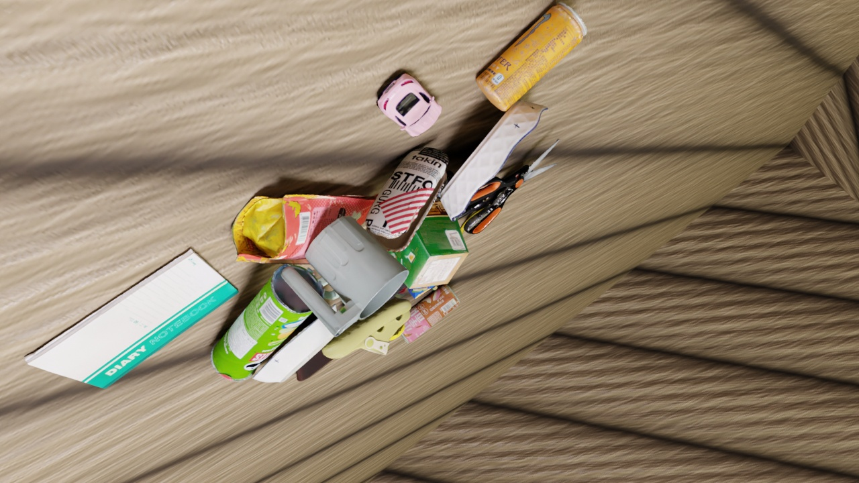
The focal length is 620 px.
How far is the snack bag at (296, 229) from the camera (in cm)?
78.7
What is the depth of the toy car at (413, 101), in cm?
74.0
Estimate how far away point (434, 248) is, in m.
0.908
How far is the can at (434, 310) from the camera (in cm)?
134.0
